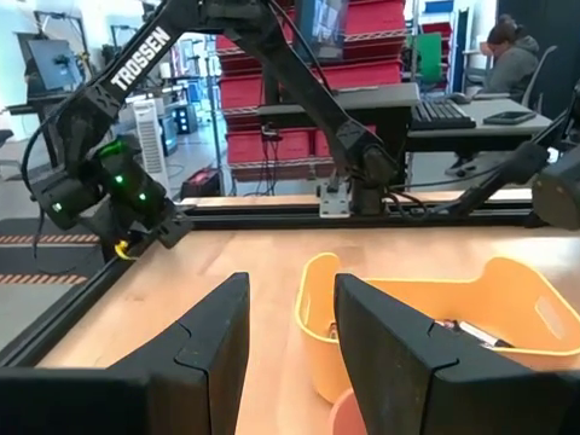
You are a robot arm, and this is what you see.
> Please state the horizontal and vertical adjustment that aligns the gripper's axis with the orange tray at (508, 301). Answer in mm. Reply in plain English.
To center the orange tray at (508, 301) on the tool axis, the gripper moves 220 mm to the right and 140 mm down.
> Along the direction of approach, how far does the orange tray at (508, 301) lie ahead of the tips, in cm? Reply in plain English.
Along the gripper's pointing direction, the orange tray at (508, 301) lies ahead of the fingertips by 22.2 cm.
